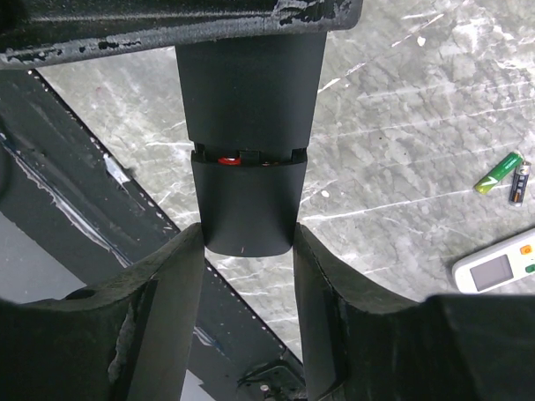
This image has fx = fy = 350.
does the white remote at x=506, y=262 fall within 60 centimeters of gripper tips yes
